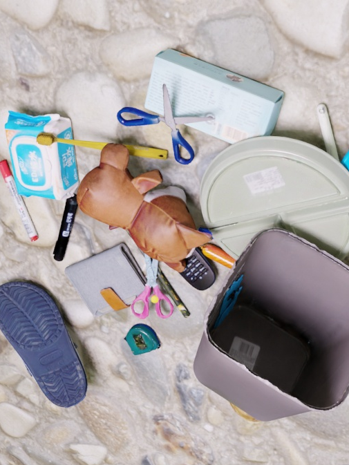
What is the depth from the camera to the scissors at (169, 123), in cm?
85.5
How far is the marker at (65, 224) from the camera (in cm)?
105.3
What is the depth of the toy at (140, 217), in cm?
91.9
